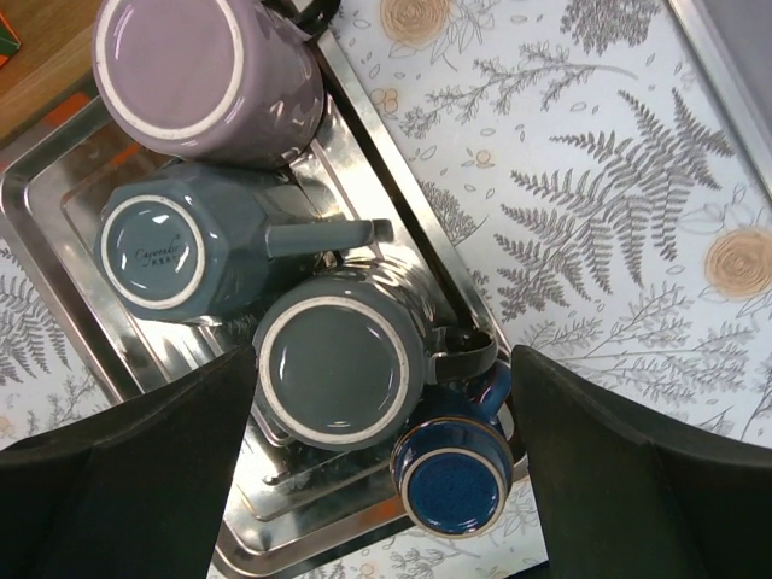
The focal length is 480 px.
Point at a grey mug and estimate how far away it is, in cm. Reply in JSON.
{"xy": [202, 241], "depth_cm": 19.0}
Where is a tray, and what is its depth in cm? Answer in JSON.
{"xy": [306, 506], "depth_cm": 33.1}
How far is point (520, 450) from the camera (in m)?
0.30
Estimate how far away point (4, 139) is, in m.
0.31
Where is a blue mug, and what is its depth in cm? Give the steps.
Location: (451, 461)
Endpoints: (392, 452), (510, 448)
Size in the image = √((510 − 392)² + (452 − 448)²) = 118 px
True size ≈ 6.0 cm
Depth = focal length × true size / size in the image = 480 × 6.0 / 118 = 24.4 cm
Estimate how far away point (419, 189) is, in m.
0.28
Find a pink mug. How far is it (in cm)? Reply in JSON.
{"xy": [212, 81], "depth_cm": 20.4}
